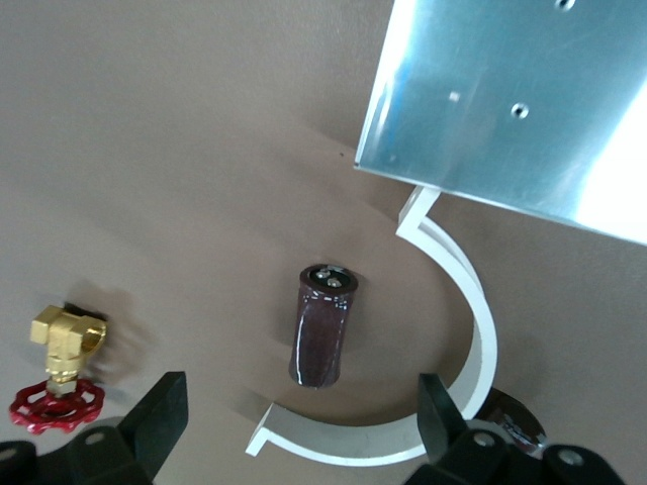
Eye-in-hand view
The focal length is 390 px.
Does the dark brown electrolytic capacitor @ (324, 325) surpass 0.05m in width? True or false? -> false
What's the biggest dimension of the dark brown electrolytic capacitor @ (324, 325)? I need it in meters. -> 0.066m
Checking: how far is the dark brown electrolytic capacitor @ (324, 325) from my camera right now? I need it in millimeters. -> 196mm
